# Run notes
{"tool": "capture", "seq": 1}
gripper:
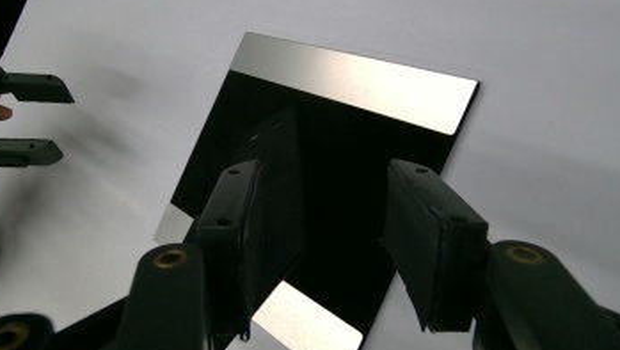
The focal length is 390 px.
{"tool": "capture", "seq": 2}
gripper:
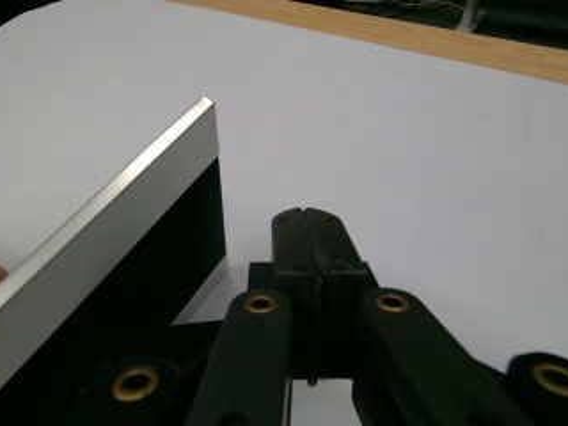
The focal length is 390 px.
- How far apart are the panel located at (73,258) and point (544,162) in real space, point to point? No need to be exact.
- 35 centimeters
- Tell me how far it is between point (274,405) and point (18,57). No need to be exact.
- 60 centimeters
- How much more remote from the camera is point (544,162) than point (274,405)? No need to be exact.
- 26 centimeters
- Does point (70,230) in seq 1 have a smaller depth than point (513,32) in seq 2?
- yep
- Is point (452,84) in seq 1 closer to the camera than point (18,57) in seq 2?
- yep
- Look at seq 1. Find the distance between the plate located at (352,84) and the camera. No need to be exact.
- 22 centimeters
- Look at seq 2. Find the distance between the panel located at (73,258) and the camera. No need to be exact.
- 9 centimeters
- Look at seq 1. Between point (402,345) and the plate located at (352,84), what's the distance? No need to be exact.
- 14 centimeters
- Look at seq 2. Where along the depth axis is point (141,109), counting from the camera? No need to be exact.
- 40 centimeters
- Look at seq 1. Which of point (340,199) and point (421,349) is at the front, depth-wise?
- point (421,349)
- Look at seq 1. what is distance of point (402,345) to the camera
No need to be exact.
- 18 centimeters
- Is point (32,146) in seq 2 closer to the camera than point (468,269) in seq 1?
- nope
